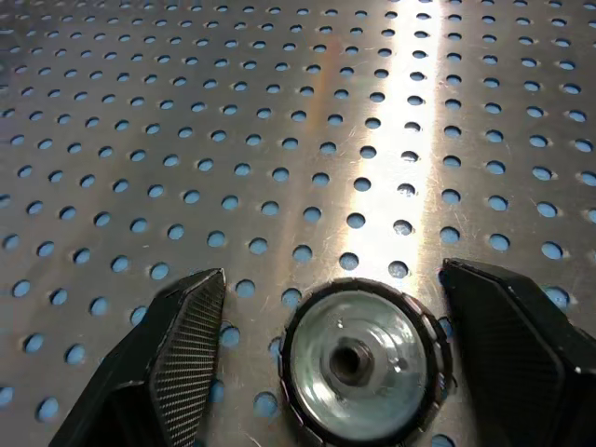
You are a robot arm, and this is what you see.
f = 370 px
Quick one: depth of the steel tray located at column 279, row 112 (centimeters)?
~15.9 centimeters
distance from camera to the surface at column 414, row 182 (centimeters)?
~13.5 centimeters
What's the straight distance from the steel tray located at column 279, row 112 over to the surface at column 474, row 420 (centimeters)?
~13.1 centimeters
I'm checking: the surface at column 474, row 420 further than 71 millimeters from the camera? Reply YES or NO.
YES
